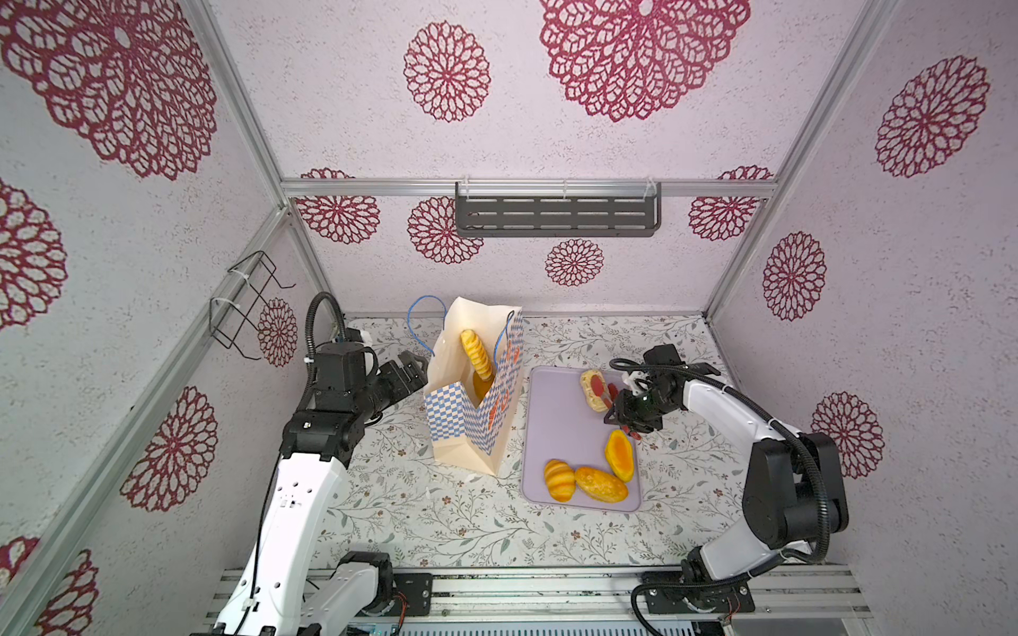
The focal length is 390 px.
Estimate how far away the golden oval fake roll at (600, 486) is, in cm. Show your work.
Edge pixels: (574, 473), (625, 499)
True span ≈ 11.6 cm
Apparent span = √((625 − 574)² + (499 − 473)²) = 57 px
Depth = focal length × true span / apparent span = 390 × 11.6 / 57 = 79.4 cm
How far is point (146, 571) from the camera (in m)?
0.618
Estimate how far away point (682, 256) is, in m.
1.137
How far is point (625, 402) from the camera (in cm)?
81.0
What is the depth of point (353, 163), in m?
0.917
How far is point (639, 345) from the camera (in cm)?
116.7
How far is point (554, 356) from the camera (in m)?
1.140
